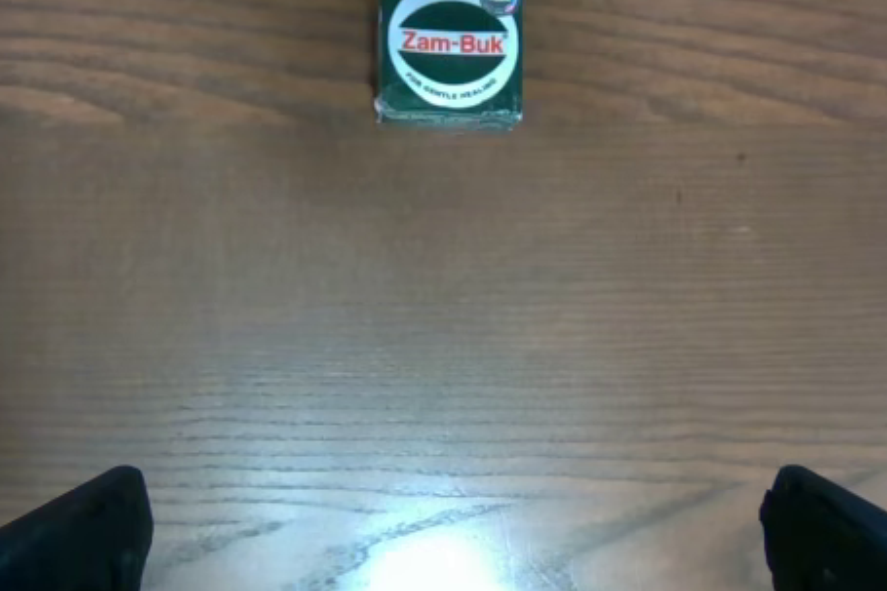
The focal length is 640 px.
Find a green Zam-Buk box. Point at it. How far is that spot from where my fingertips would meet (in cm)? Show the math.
Where the fingertips would meet: at (447, 505), depth ≈ 9.5 cm
Green Zam-Buk box: at (451, 12), depth ≈ 27.0 cm
Forward = object depth - fingertip depth = 27.0 - 9.5 = 17.5 cm
Right of the fingertips ≈ 0.0 cm
Down from the fingertips ≈ -14.8 cm
Straight-line distance = √(forward² + right² + down²) = √(17.5² + 0.0² + (-14.8)²) = 22.9 cm
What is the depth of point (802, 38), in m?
0.315
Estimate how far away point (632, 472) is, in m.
0.311
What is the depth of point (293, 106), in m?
0.286
